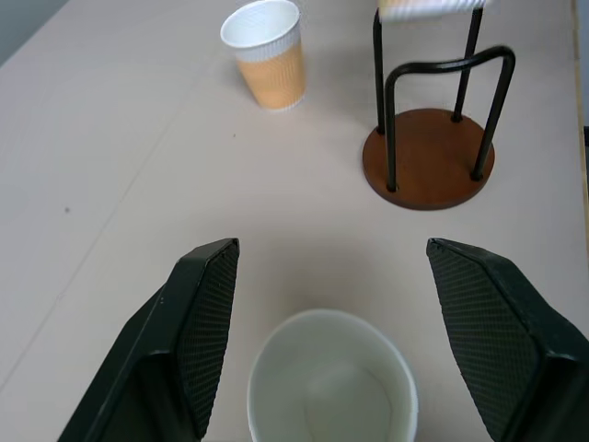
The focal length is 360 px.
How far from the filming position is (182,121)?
40.6 cm

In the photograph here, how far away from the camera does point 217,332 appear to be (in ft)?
0.264

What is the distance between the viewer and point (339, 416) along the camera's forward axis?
22.1cm

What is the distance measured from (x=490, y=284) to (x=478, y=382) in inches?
0.89

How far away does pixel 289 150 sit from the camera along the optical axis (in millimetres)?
351

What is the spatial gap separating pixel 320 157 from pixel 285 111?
78mm

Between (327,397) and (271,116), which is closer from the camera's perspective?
(327,397)

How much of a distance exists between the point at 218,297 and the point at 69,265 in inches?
12.64

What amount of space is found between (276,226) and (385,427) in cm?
16.7

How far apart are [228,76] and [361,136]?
0.190 m

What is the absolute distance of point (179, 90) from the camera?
1.427ft

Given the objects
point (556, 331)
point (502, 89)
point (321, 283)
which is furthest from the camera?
point (321, 283)

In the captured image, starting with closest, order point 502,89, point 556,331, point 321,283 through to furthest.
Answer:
point 556,331 < point 502,89 < point 321,283

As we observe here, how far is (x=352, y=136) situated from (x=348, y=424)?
9.37 inches

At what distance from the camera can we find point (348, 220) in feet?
0.970

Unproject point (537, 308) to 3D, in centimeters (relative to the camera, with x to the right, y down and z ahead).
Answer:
(4.4, 1.6, 6.5)

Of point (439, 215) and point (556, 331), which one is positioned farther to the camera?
point (439, 215)

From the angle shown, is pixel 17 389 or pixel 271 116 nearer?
pixel 17 389

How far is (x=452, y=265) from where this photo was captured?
0.091m

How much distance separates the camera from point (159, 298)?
69mm

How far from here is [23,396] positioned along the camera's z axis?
28.4cm

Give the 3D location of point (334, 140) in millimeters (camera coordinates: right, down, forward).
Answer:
(38, -78, 344)

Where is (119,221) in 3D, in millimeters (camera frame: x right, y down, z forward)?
(-170, -1, 351)
